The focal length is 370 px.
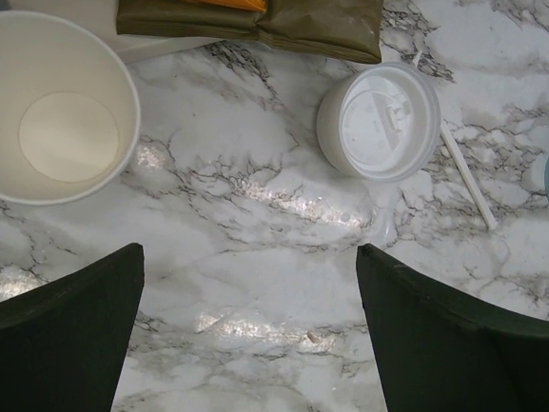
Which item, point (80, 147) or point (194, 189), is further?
point (194, 189)

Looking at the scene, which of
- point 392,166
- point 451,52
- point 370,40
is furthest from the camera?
point 451,52

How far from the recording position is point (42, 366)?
0.262 feet

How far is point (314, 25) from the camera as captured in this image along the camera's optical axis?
10.53 inches

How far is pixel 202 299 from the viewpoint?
0.299m

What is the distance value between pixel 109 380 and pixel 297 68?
283 millimetres

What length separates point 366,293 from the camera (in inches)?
5.35

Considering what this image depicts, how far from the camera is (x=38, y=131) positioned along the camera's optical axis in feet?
0.834

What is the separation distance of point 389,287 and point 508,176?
1.268 feet

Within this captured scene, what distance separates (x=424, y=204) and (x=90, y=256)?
1.010 feet

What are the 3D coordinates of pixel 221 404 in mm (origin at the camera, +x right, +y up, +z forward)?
(-44, -165, 306)

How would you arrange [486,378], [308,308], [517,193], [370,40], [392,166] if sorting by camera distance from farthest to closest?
[517,193] > [308,308] > [392,166] > [370,40] > [486,378]

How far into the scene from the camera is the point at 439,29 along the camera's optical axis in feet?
1.249

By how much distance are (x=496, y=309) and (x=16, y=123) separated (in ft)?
0.934

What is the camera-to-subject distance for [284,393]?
0.326 m

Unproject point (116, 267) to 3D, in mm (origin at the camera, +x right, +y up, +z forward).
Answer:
(-51, -20, 120)

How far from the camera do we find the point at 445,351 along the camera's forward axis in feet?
0.254

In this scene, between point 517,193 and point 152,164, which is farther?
point 517,193

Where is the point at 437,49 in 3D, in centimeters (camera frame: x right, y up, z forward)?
(16.6, 16.0, 38.0)

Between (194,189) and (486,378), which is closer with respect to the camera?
(486,378)

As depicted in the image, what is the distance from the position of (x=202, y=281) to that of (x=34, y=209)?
0.132 metres

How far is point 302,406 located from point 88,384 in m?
0.277

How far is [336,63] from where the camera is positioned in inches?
13.33
